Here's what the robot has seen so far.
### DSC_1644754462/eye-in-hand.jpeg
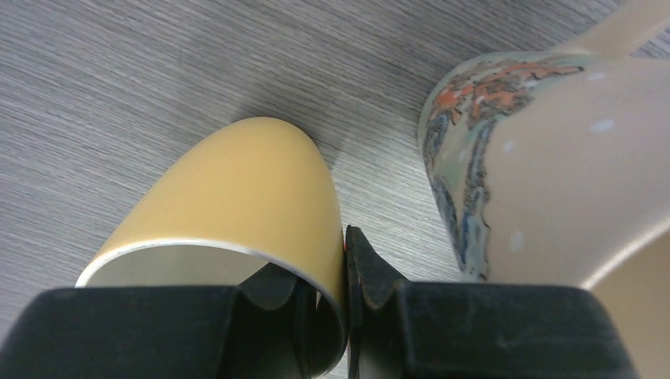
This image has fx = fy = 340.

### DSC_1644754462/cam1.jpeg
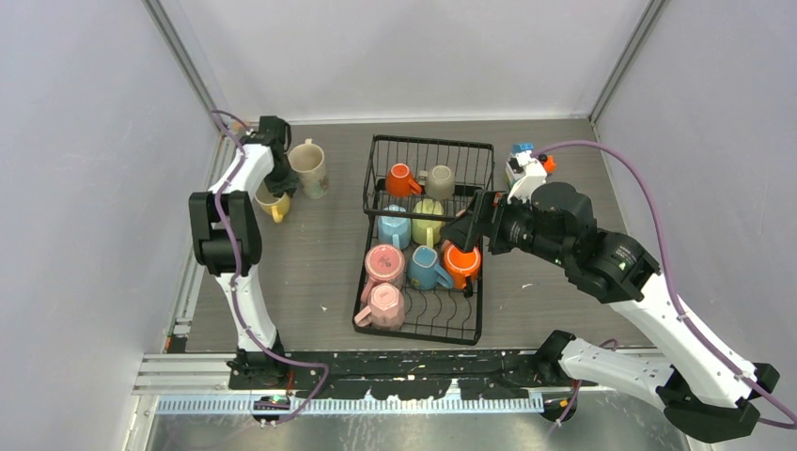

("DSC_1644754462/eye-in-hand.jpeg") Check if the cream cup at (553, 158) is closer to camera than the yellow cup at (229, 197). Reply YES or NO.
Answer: YES
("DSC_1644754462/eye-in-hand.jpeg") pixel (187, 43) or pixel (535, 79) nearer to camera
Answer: pixel (535, 79)
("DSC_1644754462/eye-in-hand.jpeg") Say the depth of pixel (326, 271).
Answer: approx. 9.8 cm
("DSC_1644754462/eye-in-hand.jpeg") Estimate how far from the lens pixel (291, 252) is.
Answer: approx. 8.9 cm
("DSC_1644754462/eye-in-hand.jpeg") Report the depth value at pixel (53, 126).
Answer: approx. 18.1 cm
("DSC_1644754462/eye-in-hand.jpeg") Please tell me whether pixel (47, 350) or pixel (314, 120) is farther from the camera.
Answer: pixel (314, 120)
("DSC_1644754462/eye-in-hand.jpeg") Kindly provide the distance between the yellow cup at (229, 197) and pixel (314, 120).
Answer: approx. 9.0 cm
